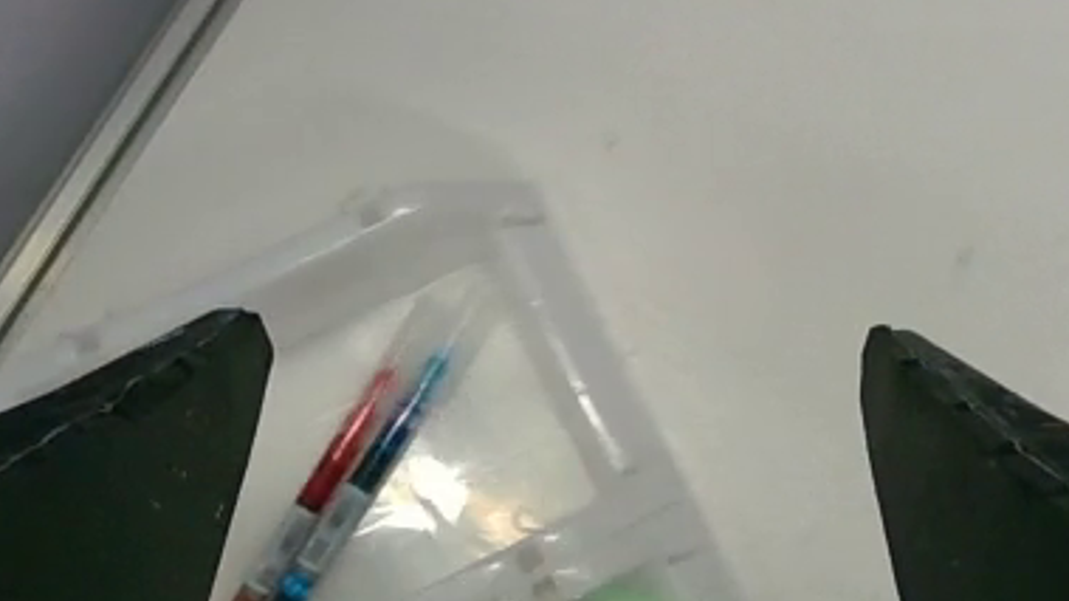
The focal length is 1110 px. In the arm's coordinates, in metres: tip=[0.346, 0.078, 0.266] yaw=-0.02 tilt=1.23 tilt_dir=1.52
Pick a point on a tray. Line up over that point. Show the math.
Tray: pixel (438, 213)
Where the gripper would land: (523, 513)
Error right in the picture ≈ -0.031 m
Error up in the picture ≈ 0.084 m
Picture right, in the arm's axes = (cos(yaw), sin(yaw)) = (cos(-0.02), sin(-0.02)) = (1.000, -0.020)
Picture up, in the arm's axes = (-sin(yaw), cos(yaw)) = (0.020, 1.000)
Move = error right * picture right + error up * picture up = -0.031 * (1.000, -0.020) + 0.084 * (0.020, 1.000) = (-0.029, 0.085) m
Target = tip + move = (0.346, 0.078) + (-0.029, 0.085) = (0.317, 0.163) m
Length of the move = sqrt((-0.029)^2 + 0.085^2) = 0.090 m
Already lined up (within 0.02 m)? 0.090 >= 0.02, so no
